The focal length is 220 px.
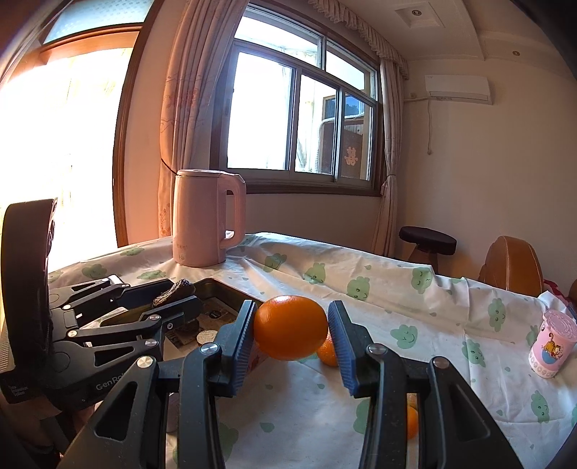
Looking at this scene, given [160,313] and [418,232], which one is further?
[418,232]

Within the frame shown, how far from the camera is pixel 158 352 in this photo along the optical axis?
96 mm

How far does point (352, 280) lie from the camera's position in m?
0.402

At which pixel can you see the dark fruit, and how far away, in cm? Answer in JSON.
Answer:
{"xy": [171, 290], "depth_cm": 15.7}

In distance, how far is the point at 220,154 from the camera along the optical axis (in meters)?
1.149

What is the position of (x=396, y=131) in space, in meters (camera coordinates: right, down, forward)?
(1.106, -1.227, 1.895)

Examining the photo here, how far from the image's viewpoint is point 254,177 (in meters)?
1.364

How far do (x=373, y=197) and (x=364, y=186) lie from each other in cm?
15.3

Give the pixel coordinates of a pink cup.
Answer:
(552, 341)

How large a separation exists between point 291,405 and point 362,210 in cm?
212.4

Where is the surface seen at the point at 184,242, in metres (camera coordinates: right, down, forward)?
(-0.238, -0.013, 0.458)

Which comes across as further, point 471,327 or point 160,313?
point 471,327

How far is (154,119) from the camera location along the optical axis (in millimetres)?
804

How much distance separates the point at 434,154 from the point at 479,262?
4.132 feet

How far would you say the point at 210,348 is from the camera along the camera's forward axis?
74mm

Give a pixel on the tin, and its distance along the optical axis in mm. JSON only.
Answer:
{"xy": [231, 293], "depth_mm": 317}

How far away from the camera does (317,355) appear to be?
0.784 ft

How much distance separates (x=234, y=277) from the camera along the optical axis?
434mm

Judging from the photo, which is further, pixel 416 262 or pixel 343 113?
pixel 416 262

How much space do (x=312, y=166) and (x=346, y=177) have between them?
427mm
